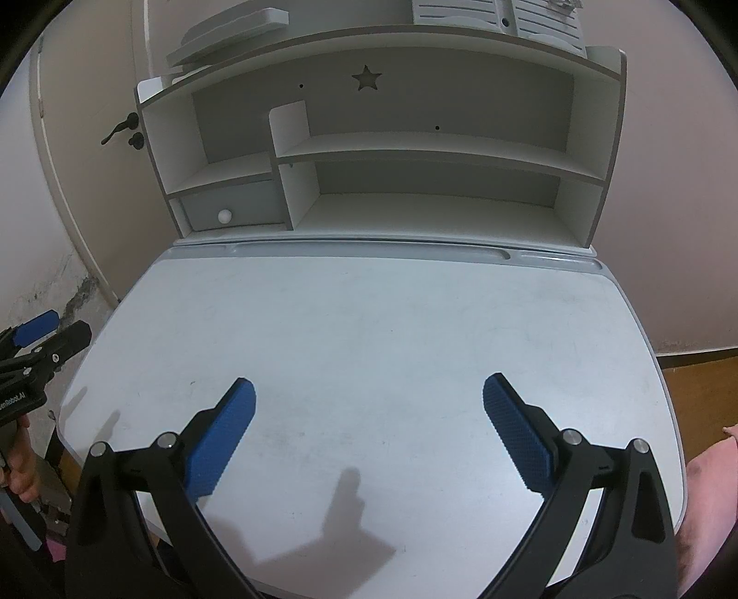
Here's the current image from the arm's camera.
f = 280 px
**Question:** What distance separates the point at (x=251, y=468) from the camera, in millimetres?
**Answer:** Approx. 185 millimetres

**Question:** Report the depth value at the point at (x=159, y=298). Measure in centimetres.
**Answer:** Approx. 34.8 centimetres

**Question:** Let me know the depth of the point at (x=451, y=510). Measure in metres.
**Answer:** Approx. 0.155 metres

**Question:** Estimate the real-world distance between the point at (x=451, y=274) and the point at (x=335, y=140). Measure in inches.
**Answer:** Approx. 11.1 inches

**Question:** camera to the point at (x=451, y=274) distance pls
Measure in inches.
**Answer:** Approx. 13.2 inches

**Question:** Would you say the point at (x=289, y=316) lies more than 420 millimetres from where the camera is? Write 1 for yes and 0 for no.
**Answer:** 0

